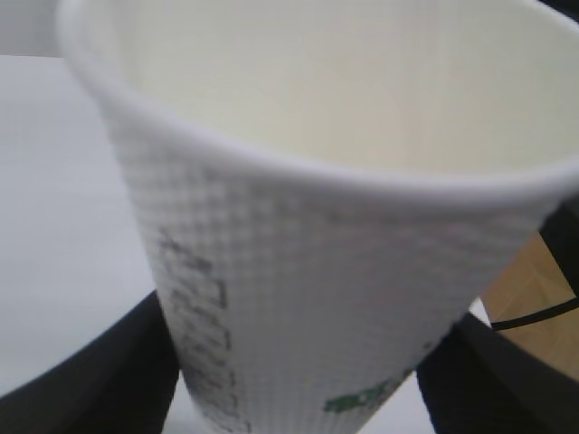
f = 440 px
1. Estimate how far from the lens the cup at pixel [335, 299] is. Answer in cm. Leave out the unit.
6.8
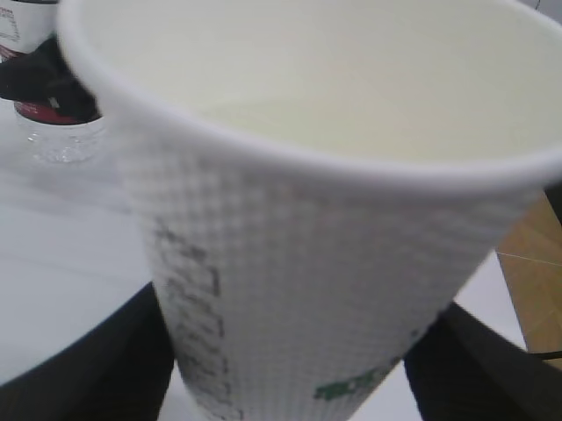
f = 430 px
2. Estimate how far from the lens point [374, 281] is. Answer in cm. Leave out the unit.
6.8
